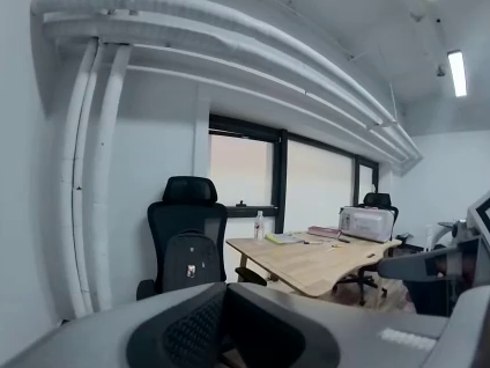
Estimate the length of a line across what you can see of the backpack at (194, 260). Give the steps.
Real size ≈ 33.2 cm
Endpoints: (163, 264), (219, 258)
Apparent size = sqrt((219 - 163)^2 + (264 - 258)^2) = 56 px
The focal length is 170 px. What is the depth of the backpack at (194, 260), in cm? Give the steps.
Distance from the camera = focal length * real size / apparent size = 170 * 33.2 / 56 = 100.8 cm
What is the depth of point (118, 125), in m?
0.995
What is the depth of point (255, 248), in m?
1.119
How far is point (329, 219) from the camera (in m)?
2.335
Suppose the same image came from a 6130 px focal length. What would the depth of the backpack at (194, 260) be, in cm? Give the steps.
Distance from the camera = focal length * real size / apparent size = 6130 * 33.2 / 56 = 3634.2 cm
